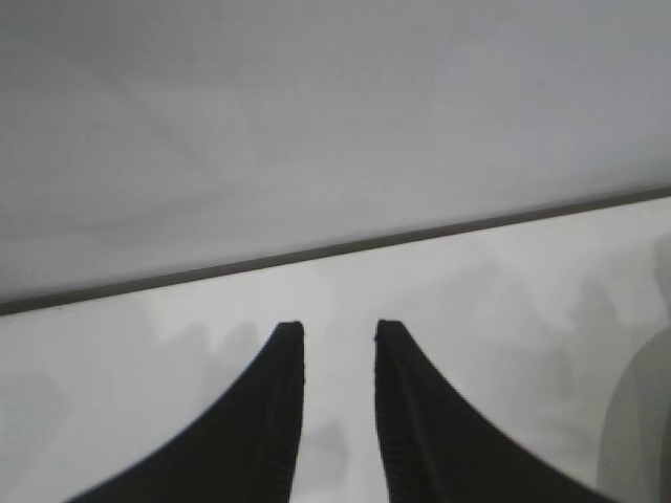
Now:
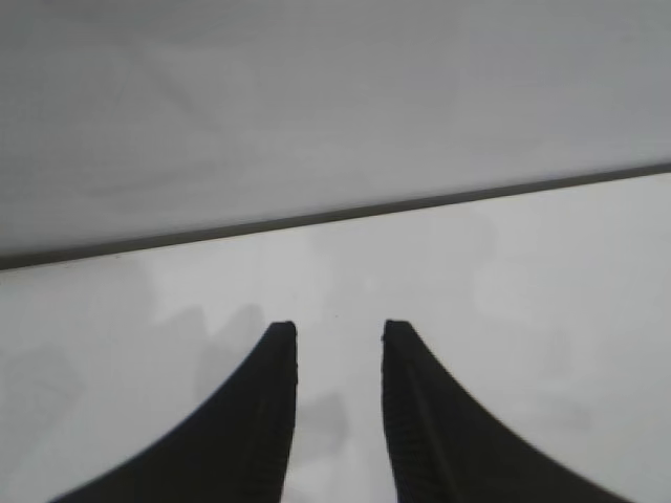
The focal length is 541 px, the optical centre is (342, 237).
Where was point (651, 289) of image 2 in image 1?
[616, 319]
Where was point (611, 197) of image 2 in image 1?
[571, 228]
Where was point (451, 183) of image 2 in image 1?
[407, 219]
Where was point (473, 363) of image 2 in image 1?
hidden
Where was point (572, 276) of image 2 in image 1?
[534, 308]
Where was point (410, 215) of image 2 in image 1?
[364, 253]
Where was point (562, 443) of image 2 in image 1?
hidden
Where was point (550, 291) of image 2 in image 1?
[512, 325]
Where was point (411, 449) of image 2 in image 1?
on the gripper
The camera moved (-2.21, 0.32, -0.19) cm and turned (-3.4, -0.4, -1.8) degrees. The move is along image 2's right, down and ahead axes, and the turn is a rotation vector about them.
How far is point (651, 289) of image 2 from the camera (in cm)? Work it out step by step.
Same point in image 1: (616, 319)
Lens distortion: small
Without the rotation = (616, 319) rotated by (3.4, 0.4, 1.8) degrees = (616, 295)
Parallax in x = 616 − 651 = -35 px
Pixels from centre = 616 − 342 = 274 px
Depth = (focal length × move right − pixels from centre × move ahead) / parallax = (541 × (-2.21) − 274 × (-0.19)) / (-35) = (-1195.61 − (-52.06)) / (-35) = -1143.55 / (-35) = 32.7 cm
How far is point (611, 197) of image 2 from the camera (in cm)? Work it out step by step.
Same point in image 1: (571, 228)
Lens distortion: small
Without the rotation = (571, 228) rotated by (3.4, 0.4, 1.8) degrees = (577, 203)
Parallax in x = 577 − 611 = -34 px
Pixels from centre = 577 − 342 = 235 px
Depth = (focal length × move right − pixels from centre × move ahead) / parallax = (541 × (-2.21) − 235 × (-0.19)) / (-34) = (-1195.61 − (-44.65)) / (-34) = -1150.96 / (-34) = 33.9 cm
